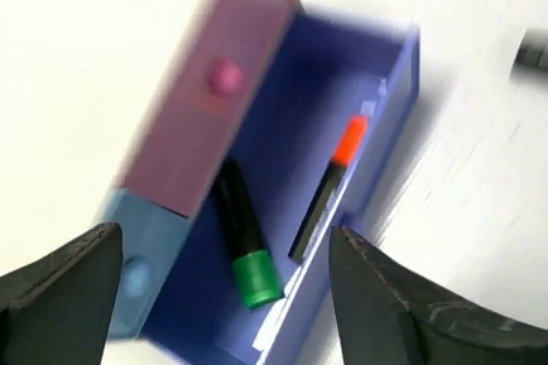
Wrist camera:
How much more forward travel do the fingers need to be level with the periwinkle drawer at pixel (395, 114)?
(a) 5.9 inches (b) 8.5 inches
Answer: (a)
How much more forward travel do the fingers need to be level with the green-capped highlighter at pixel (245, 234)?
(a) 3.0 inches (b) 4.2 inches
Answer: (b)
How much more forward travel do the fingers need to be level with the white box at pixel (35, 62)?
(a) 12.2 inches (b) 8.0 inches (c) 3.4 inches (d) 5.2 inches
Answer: (d)
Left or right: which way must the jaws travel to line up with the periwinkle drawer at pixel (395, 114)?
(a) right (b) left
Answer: (a)
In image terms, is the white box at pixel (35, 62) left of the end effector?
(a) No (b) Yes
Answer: (b)
